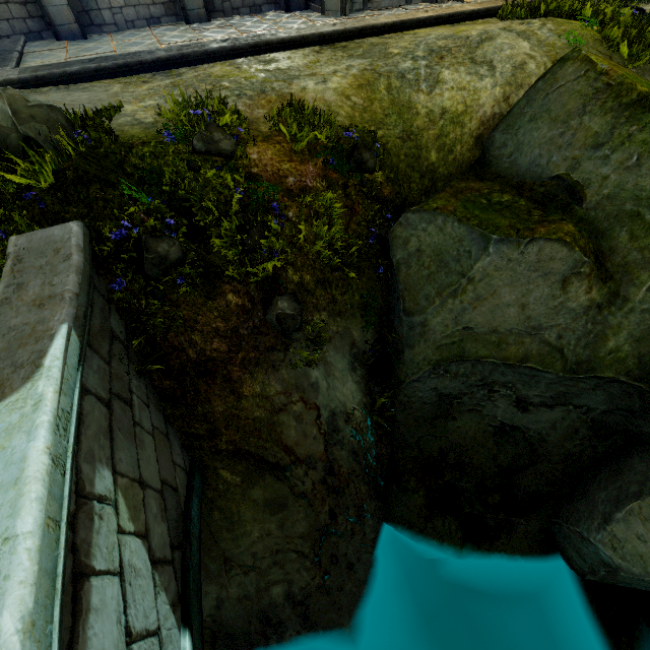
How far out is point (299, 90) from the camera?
6.82 metres

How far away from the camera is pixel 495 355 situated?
20.2 feet

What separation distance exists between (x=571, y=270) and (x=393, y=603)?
891 centimetres

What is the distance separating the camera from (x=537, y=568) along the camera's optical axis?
835cm

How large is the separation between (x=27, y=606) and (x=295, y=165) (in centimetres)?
615

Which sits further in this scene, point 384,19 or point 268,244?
point 384,19

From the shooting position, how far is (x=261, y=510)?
6.02m

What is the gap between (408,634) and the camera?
8336 millimetres

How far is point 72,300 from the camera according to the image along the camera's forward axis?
281cm

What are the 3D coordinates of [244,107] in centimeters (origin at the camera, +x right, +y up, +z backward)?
(-157, 425, -634)

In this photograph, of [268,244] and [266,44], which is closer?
[268,244]

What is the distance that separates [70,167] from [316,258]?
361 centimetres

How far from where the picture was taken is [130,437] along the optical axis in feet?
10.6

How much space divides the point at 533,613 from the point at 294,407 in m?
9.31

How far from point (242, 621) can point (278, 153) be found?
9306mm

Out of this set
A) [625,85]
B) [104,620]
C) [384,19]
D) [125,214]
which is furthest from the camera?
[384,19]

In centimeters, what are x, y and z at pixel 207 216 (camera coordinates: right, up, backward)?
(-188, 174, -521)

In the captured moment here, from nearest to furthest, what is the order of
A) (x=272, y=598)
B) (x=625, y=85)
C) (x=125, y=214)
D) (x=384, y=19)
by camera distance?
(x=125, y=214), (x=625, y=85), (x=272, y=598), (x=384, y=19)

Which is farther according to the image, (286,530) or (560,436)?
(560,436)

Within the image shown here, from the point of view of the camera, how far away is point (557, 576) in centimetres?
838

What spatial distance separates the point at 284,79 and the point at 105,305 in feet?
20.4

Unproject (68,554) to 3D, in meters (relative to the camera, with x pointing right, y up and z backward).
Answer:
(-1.47, -1.31, -1.87)

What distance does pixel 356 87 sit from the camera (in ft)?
23.2
